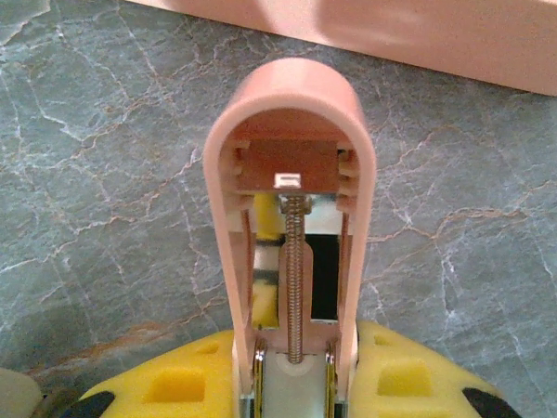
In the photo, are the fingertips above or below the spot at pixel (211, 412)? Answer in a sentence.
In the photo, the fingertips are above the spot at pixel (211, 412).
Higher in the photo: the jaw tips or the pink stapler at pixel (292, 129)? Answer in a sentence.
The pink stapler at pixel (292, 129) is higher in the photo.
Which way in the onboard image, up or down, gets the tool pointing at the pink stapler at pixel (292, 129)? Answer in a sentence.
In the gripper's camera frame, the direction toward the pink stapler at pixel (292, 129) is up.
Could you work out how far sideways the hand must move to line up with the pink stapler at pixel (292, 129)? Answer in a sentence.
Laterally, the pink stapler at pixel (292, 129) lies away from the gripper tips by 0.1cm to the left.
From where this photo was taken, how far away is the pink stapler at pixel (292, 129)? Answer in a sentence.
The depth of the pink stapler at pixel (292, 129) is 5.7cm.
